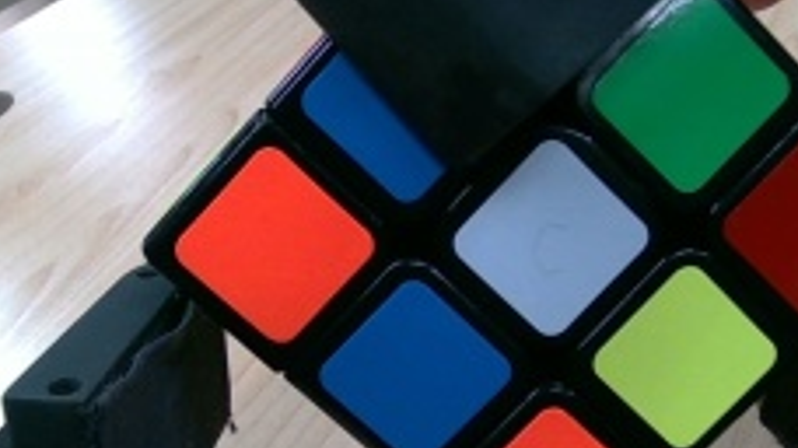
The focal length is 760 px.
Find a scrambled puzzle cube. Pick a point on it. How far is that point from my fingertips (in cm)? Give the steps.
Where the fingertips would meet: at (487, 297), depth ≈ 11.2 cm
Scrambled puzzle cube: at (537, 309), depth ≈ 7.5 cm
Forward = object depth − fingertip depth = 7.5 − 11.2 = -3.7 cm
Right of the fingertips ≈ 0.2 cm
Down from the fingertips ≈ 0.1 cm
Total distance = √(forward² + right² + down²) = √((-3.7)² + 0.2² + 0.1²) = 3.7 cm
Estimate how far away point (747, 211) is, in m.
0.07
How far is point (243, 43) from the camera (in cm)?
41.9
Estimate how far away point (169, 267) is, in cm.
7.5
